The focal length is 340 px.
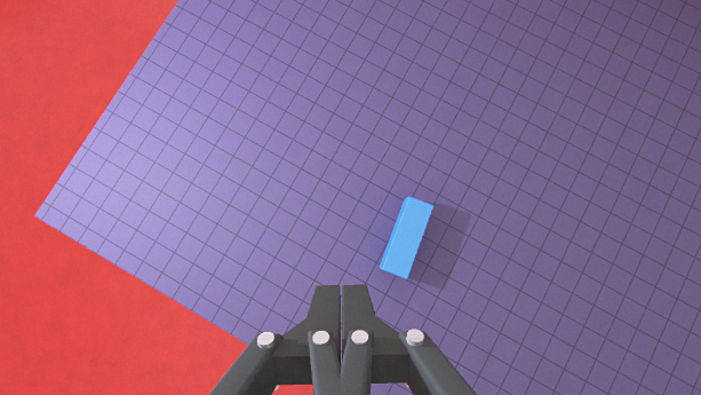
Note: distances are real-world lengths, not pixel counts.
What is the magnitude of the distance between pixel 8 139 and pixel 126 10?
630 mm

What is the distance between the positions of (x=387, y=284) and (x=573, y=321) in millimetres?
241

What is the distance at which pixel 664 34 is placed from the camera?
1.608ft

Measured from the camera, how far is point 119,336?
112.7 centimetres

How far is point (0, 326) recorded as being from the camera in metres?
1.13

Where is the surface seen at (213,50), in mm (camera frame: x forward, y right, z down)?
(481, -194, -207)

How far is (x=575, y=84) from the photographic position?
48.0cm

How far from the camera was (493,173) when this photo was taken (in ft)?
1.52

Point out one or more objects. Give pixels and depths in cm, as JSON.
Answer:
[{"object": "block", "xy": [406, 237], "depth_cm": 41.3}]

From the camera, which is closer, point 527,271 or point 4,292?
point 527,271

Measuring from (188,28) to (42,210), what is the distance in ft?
1.04

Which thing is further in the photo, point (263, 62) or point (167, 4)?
point (167, 4)

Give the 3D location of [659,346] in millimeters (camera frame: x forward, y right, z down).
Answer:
(436, 389, 187)

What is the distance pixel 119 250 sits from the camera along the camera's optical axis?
1.457 feet

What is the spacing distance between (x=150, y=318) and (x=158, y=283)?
34.14 inches

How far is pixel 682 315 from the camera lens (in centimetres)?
44.2

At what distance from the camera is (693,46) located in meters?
0.49
